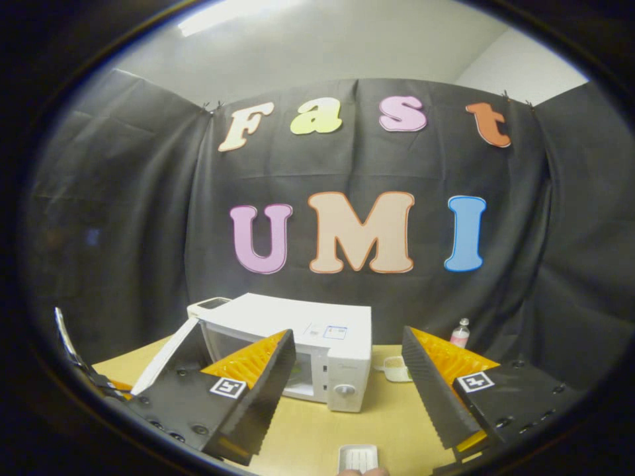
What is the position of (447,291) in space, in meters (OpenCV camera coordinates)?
(0.458, 0.220, 0.626)

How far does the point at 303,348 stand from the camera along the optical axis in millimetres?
363

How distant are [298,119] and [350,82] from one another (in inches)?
13.02

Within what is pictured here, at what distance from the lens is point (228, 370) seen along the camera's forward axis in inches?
3.37

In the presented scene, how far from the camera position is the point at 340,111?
0.719 meters

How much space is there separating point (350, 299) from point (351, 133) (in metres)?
0.700

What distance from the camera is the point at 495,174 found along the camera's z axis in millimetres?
547

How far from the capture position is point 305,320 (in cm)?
47.7

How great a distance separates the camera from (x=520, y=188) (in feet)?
1.647

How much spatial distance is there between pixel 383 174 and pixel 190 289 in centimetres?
108.1

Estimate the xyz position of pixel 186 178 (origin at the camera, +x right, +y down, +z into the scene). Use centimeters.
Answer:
(-68.5, -34.4, 88.9)

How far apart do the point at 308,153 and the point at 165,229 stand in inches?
30.18

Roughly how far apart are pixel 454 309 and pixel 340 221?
1.849ft

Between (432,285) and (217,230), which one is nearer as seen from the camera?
(432,285)

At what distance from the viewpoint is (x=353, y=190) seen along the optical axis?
0.707 m

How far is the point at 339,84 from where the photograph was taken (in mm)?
726

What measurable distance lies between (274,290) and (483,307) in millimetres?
834

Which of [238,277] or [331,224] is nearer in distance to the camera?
[331,224]

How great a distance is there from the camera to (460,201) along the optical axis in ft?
1.974

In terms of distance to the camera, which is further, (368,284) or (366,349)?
(368,284)

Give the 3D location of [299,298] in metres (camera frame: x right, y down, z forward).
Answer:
(-0.073, 0.260, 0.774)
